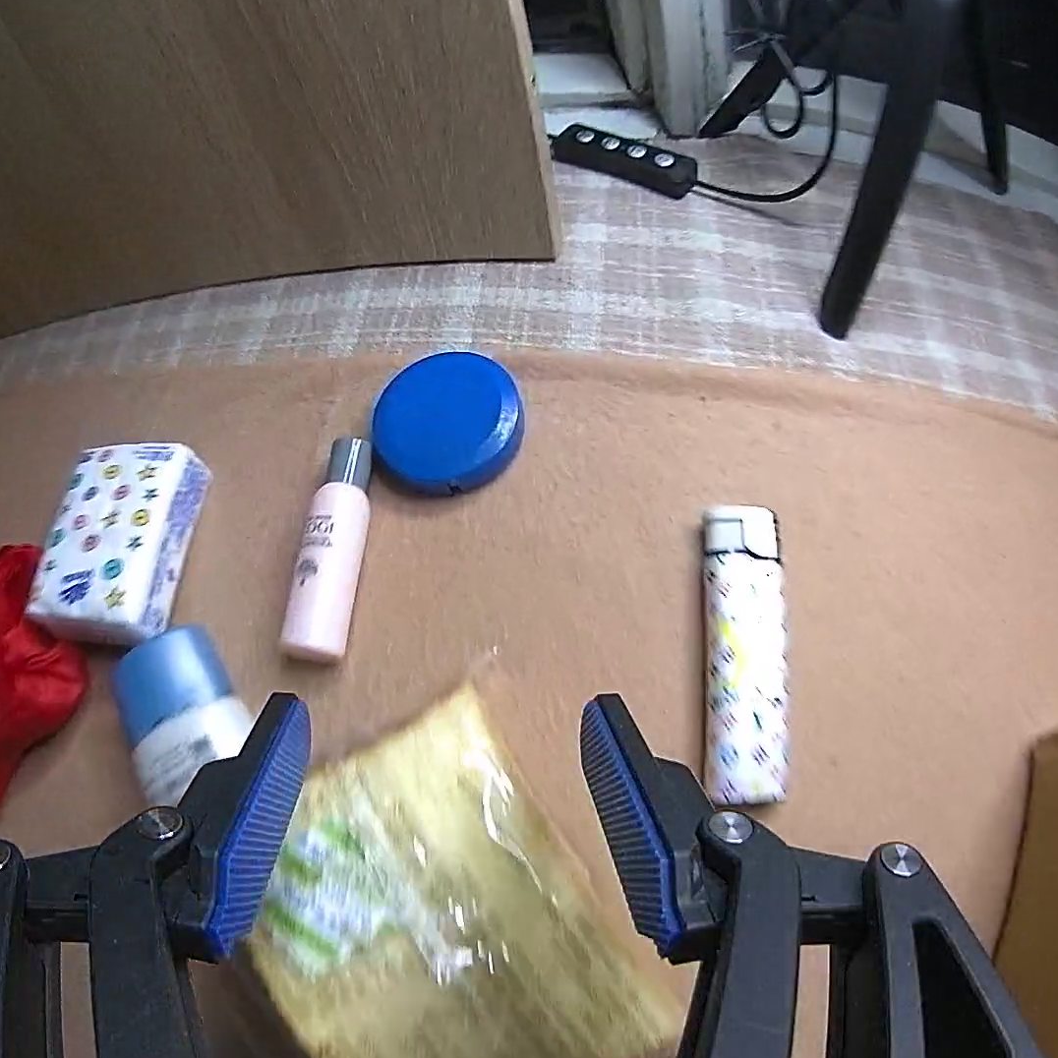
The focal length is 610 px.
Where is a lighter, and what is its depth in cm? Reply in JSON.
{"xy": [742, 655], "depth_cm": 14.6}
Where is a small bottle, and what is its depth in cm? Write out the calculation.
Position in the image: (327, 557)
Edge pixels: (300, 542), (364, 555)
Size in the image = sqrt((364 - 300)**2 + (555 - 542)**2) = 65 px
Actual size ~ 2.0 cm
Depth = focal length * actual size / size in the image = 610 * 2.0 / 65 = 18.8 cm
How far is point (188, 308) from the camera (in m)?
0.28
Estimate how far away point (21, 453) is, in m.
0.29
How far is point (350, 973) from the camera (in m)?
0.11
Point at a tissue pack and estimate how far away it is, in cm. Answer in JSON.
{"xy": [122, 551], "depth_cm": 18.9}
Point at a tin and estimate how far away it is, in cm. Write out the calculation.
Position in the image: (447, 423)
Edge pixels: (371, 424), (524, 424)
Size in the image = 524 - 371 = 153 px
Actual size ~ 5.1 cm
Depth = focal length * actual size / size in the image = 610 * 5.1 / 153 = 20.3 cm
